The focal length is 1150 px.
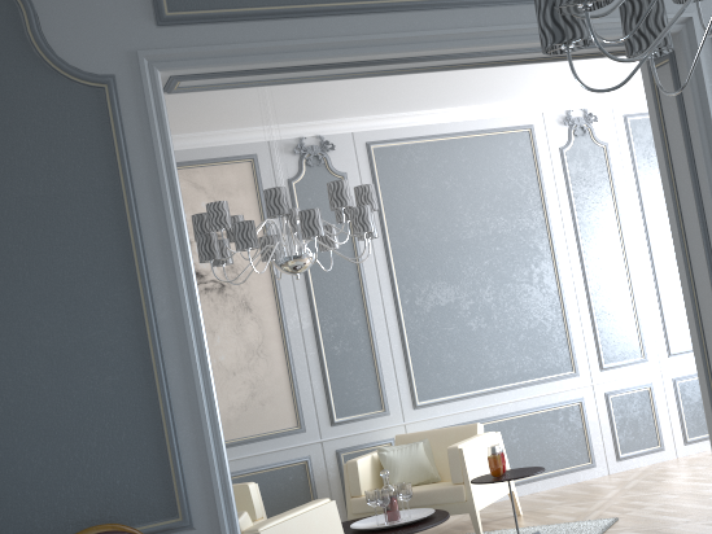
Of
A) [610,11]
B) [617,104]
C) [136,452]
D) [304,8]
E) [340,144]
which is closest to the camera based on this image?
[610,11]

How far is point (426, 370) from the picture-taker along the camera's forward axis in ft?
25.6

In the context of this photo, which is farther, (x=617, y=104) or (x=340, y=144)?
(x=617, y=104)

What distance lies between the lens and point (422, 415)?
7.74 meters

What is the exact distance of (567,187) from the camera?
8292 mm

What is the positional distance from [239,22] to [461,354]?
4403mm

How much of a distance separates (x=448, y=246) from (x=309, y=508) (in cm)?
323

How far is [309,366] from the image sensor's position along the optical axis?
7.54 m

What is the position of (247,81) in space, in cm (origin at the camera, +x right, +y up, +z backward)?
(-38, 65, -407)

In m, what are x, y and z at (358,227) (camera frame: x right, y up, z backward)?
(0.02, 0.20, -5.95)

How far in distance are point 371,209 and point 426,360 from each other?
196 centimetres

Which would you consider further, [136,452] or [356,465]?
[356,465]

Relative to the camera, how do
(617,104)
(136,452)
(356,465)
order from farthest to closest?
(617,104), (356,465), (136,452)

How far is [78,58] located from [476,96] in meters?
4.45

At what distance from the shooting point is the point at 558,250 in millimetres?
8215

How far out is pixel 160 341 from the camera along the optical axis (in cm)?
364

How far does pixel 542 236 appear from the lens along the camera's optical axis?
26.9 ft

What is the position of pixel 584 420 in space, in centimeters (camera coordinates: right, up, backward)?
(163, -110, -810)

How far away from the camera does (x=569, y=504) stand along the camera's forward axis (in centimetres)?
715

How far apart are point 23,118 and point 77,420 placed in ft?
3.07

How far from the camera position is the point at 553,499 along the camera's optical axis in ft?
24.6

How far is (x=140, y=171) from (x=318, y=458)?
4116mm

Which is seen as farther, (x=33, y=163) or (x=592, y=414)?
(x=592, y=414)
